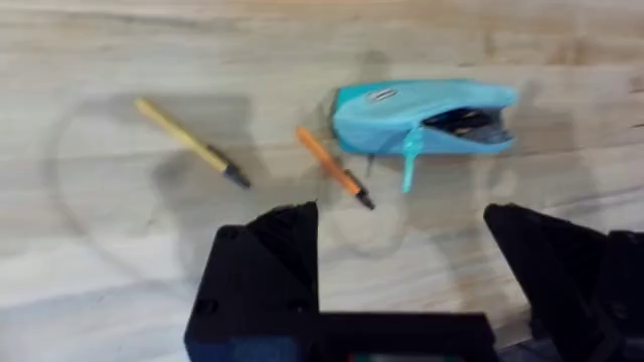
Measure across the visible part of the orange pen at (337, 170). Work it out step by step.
Real size ≈ 14.5 cm
Edge pixels: (297, 129), (374, 207)
Apparent size = √((374 - 297)² + (207 - 129)²) = 110 px
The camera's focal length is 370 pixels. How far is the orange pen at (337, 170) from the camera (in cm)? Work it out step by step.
Distance from the camera = focal length · real size / apparent size = 370 · 14.5 / 110 = 48.8 cm
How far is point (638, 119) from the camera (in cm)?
65.8
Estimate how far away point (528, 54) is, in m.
0.551
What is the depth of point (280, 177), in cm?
44.3
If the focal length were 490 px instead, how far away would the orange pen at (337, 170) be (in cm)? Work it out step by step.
Distance from the camera = focal length · real size / apparent size = 490 · 14.5 / 110 = 64.6 cm
